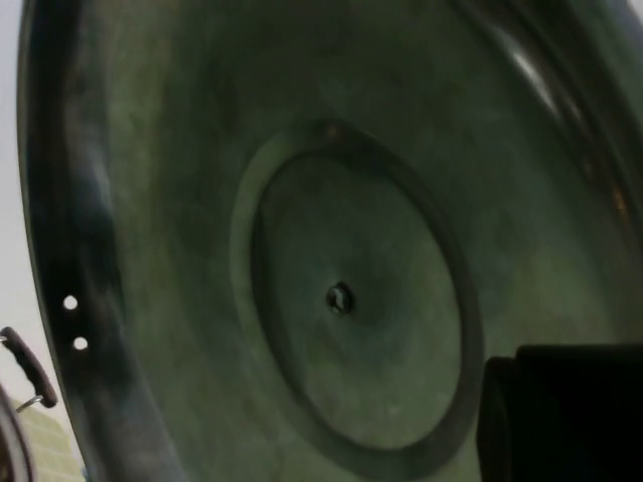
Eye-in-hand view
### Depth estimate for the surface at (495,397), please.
about 0.102 meters

